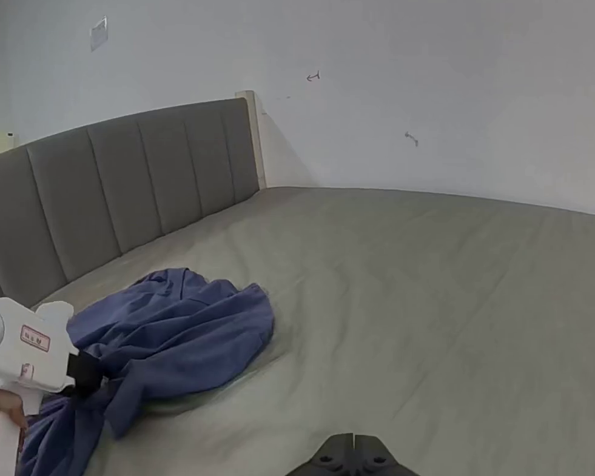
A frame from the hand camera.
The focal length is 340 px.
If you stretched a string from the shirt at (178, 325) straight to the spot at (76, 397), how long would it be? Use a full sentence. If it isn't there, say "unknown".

The shirt at (178, 325) and the spot at (76, 397) are 0.167 m apart.

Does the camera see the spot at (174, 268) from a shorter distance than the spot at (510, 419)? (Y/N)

N

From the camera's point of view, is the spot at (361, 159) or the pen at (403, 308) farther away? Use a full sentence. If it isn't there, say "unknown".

unknown

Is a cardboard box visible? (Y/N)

N

